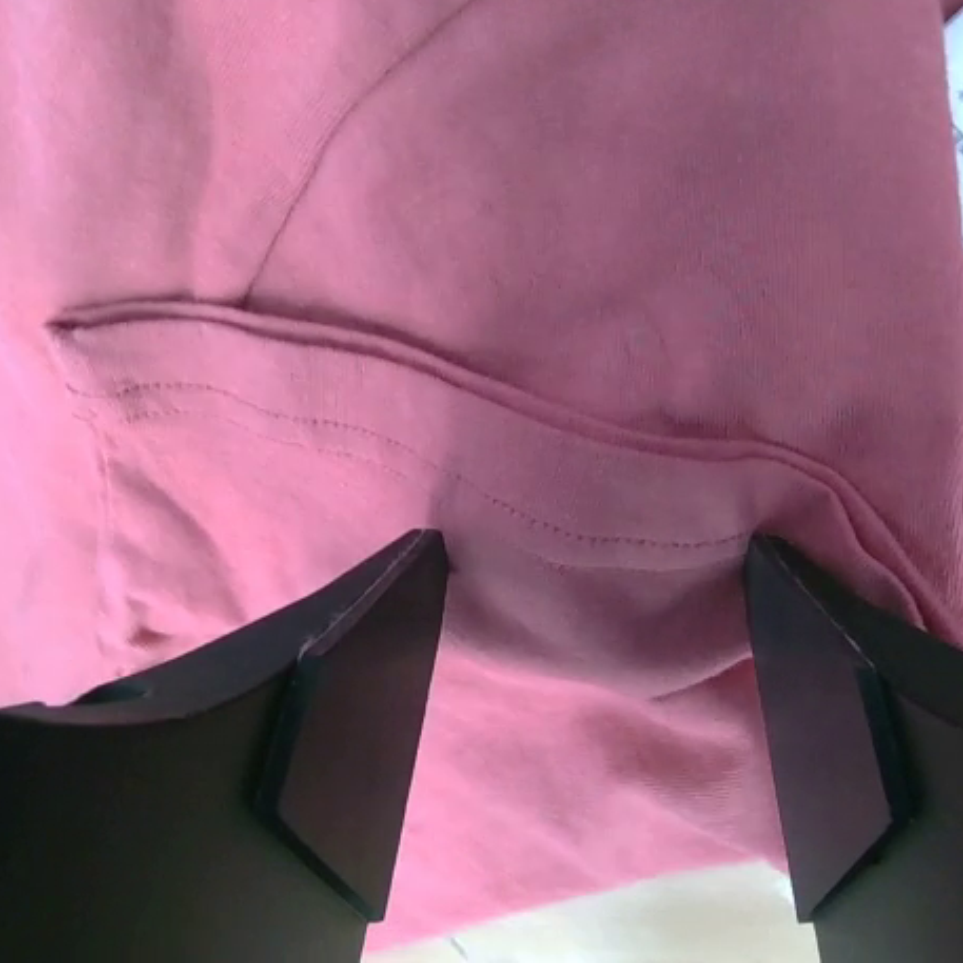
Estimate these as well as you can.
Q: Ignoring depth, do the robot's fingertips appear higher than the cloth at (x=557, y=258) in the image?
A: No.
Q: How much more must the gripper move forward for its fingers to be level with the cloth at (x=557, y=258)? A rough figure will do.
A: About 1 inch along the axis.
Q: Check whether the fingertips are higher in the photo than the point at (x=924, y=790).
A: Yes.
